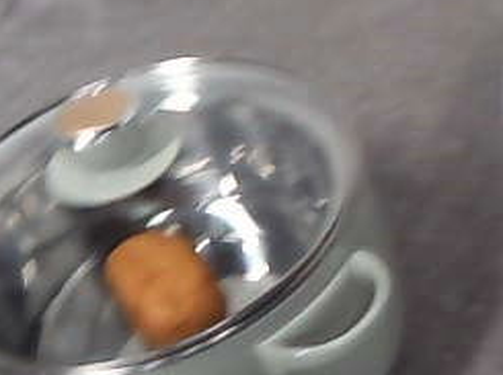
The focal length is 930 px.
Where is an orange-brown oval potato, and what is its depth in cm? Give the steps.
Position in the image: (161, 279)
Opposite edges: (126, 311), (202, 260)
Span in the image = √((202 - 126)² + (311 - 260)²) = 92 px
True span ≈ 5.0 cm
Depth = focal length × true span / span in the image = 930 × 5.0 / 92 = 50.5 cm
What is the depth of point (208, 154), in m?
0.563
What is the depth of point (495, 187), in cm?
63.6
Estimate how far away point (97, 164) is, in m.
0.447
